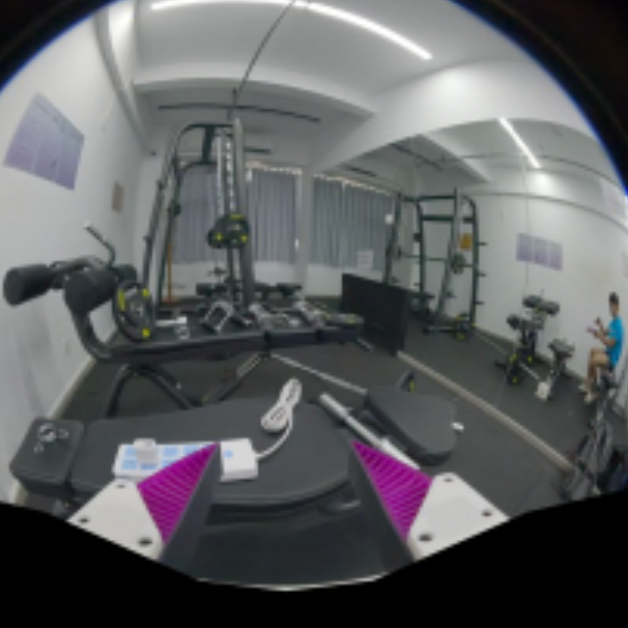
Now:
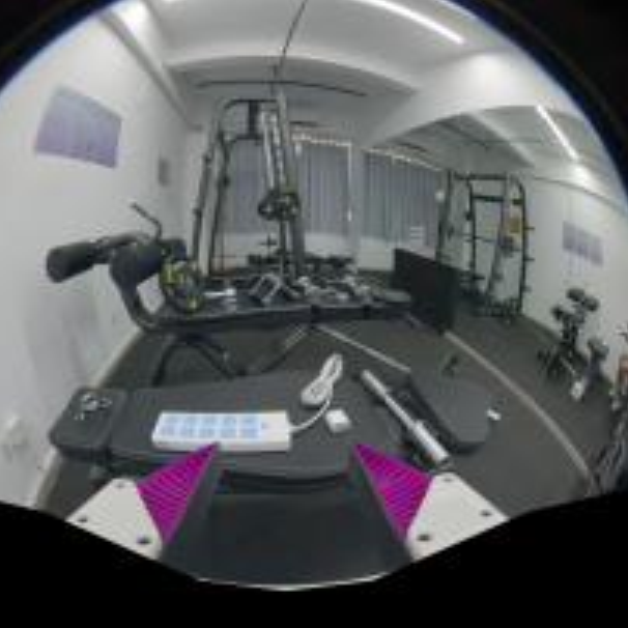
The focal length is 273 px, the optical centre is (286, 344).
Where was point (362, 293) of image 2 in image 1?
[314, 318]
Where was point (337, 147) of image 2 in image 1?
[287, 174]
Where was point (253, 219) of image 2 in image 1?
[202, 247]
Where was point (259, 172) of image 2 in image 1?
[210, 200]
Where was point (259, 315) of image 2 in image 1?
[212, 343]
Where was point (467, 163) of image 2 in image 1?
[417, 185]
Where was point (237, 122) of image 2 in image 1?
[193, 148]
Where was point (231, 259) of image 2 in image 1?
[179, 289]
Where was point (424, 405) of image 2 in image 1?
[387, 422]
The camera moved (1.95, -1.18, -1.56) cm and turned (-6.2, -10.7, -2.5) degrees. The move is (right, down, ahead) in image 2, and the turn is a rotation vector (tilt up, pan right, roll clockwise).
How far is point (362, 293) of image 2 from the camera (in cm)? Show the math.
Match in image 1: (314, 318)
Lens distortion: small
With the camera's turn undone = (314, 318) rotated by (6.2, 10.7, 2.5) degrees = (370, 289)
Parallax in x = 370 − 362 = 8 px, too small to triangulate
Estimated depth ≈ 119.3 cm
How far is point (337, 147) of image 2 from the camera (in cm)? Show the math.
Match in image 1: (287, 174)
Lens distortion: too large to triangulate
Estimated depth ≈ 389.8 cm
